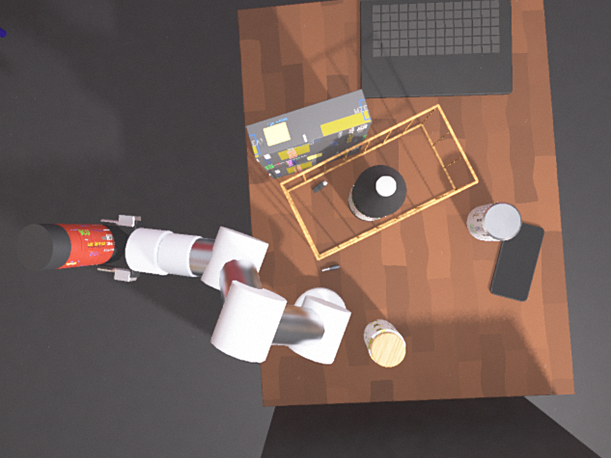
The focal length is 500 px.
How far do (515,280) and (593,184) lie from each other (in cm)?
87.2

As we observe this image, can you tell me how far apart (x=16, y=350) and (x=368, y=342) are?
1.436m

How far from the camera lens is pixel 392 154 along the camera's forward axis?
1086mm

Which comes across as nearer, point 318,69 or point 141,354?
point 318,69

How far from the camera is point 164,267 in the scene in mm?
858

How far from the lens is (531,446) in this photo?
3.475 ft

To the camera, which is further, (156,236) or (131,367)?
(131,367)

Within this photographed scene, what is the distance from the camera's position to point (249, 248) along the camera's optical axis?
81.2cm

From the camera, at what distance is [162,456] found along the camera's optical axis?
1.749 meters

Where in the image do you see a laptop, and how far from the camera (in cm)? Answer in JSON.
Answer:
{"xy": [435, 46], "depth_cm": 107.5}

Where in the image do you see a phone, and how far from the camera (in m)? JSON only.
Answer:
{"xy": [517, 263], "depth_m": 1.065}

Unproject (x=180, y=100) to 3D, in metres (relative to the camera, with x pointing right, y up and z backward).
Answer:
(-0.450, 0.459, -1.770)

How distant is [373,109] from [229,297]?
567 mm

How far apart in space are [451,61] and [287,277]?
578 millimetres

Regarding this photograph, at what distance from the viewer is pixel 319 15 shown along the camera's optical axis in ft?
3.601

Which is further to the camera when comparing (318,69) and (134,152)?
(134,152)

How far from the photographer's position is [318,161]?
3.385ft

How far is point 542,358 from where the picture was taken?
1068 millimetres

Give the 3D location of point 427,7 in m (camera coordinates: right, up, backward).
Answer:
(0.258, 0.473, -1.076)

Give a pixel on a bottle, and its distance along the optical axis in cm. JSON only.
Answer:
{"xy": [376, 193], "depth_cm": 79.6}
